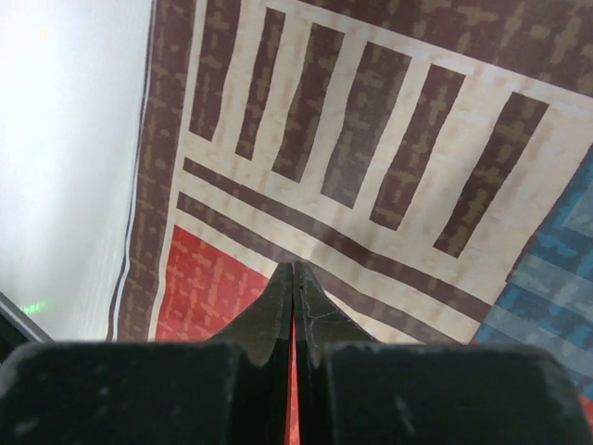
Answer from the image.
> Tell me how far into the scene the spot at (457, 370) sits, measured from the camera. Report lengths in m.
0.033
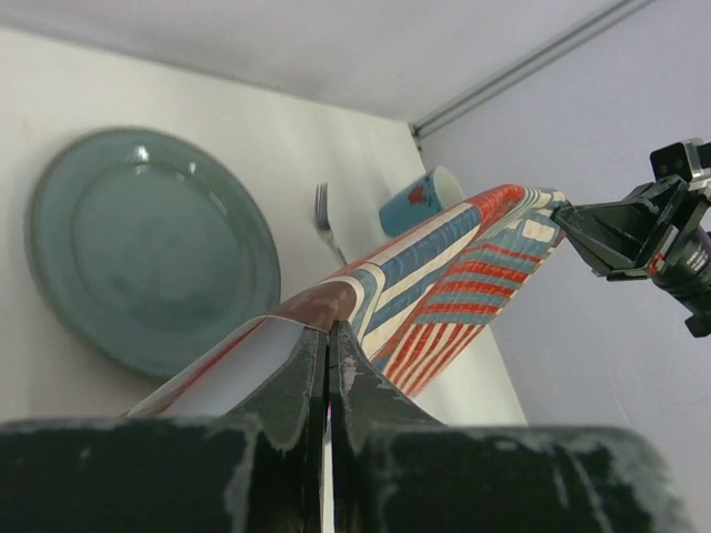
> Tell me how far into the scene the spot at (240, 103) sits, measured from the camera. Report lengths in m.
0.549
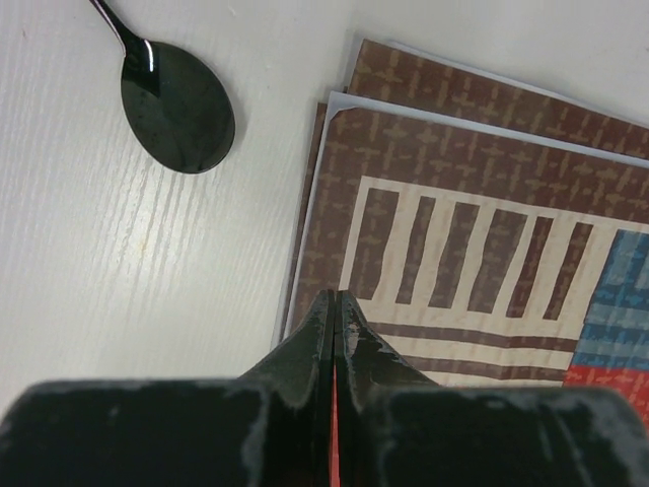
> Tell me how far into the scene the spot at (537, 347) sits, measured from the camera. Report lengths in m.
0.241
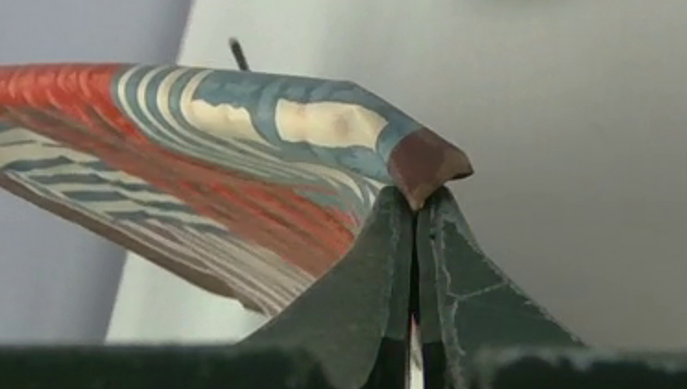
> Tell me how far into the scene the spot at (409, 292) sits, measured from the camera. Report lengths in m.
0.097
